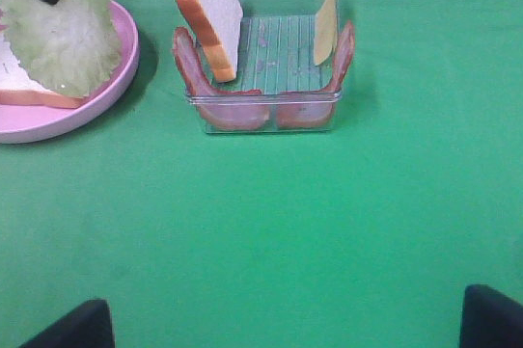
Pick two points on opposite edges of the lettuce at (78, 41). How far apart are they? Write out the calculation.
Real size ≈ 10.3 cm
Opposite edges: (9, 41), (120, 41)
Apparent size = 120 - 9 = 111 px
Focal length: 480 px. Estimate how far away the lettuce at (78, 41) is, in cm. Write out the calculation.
Distance = focal length × real size / apparent size = 480 × 10.3 / 111 = 44.5 cm
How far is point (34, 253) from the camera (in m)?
0.383
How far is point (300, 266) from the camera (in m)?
0.361
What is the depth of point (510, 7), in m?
0.512
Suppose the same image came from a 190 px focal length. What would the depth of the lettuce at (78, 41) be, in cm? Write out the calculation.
Distance = focal length × real size / apparent size = 190 × 10.3 / 111 = 17.6 cm
